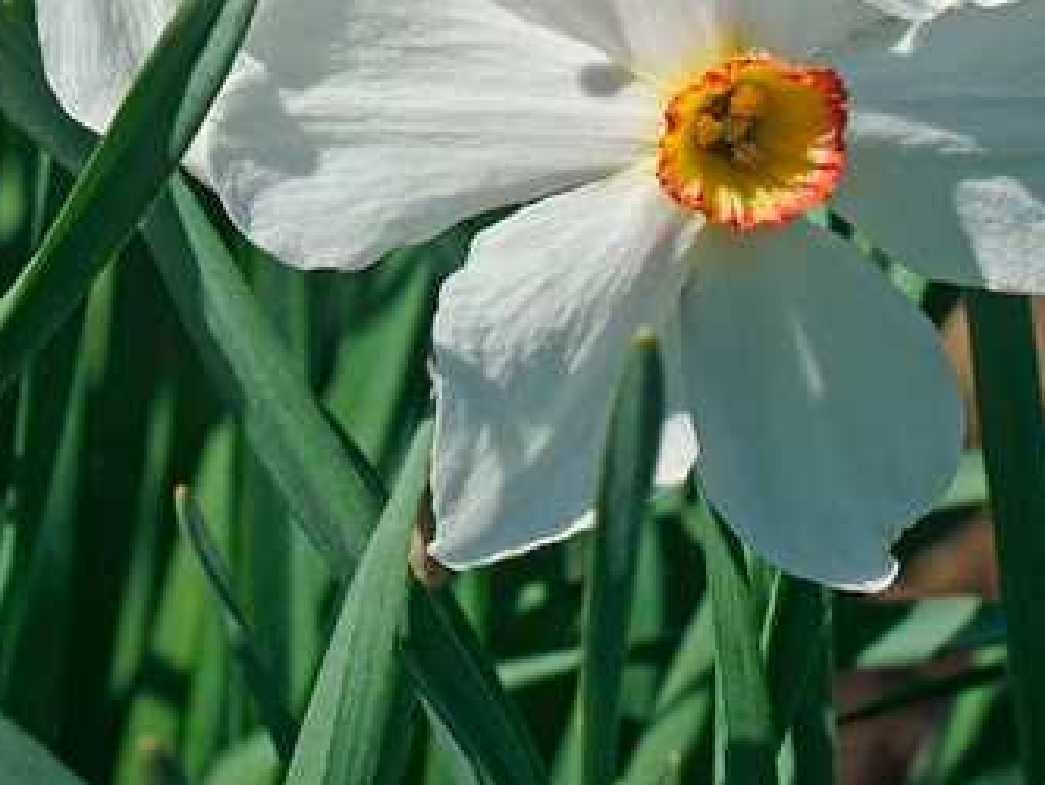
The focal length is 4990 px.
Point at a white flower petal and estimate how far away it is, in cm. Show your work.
Location: (403, 105)
Endpoints: (208, 120), (648, 92)
Size in the image = √((648 − 208)² + (120 − 92)²) = 441 px
True size ≈ 2.8 cm
Distance from the camera = focal length × true size / size in the image = 4990 × 2.8 / 441 = 31.7 cm
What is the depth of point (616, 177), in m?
0.320
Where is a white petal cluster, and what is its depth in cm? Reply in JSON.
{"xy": [594, 202], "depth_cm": 31.8}
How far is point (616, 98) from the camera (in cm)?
31.7
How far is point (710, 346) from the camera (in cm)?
32.0
